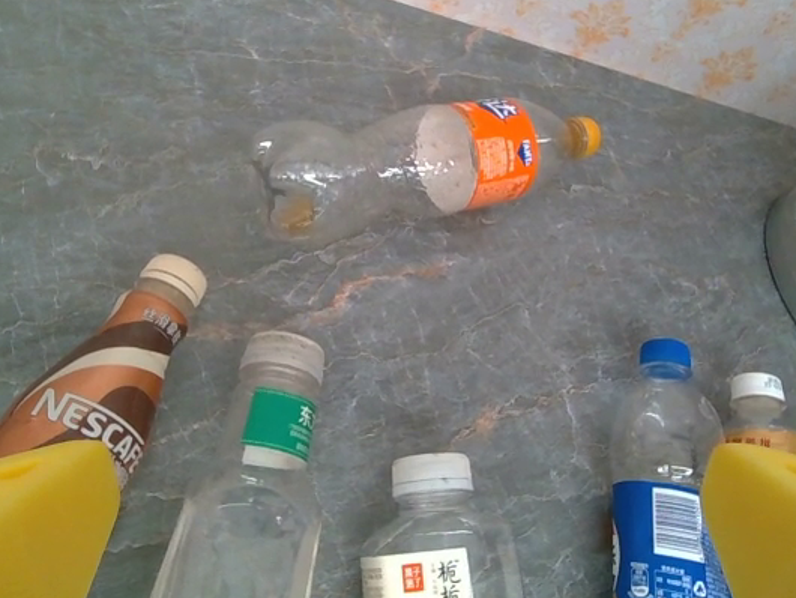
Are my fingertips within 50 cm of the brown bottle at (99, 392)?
yes
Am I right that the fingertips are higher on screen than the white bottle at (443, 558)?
yes
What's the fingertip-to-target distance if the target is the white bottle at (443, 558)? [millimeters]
198
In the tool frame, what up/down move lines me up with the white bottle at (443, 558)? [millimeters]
down 165
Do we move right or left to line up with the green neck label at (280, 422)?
left
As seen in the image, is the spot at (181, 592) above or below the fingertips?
below
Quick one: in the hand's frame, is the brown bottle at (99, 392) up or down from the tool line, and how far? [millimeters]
down 84
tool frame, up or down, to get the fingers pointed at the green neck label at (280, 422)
down
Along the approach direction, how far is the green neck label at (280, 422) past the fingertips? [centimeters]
13.4
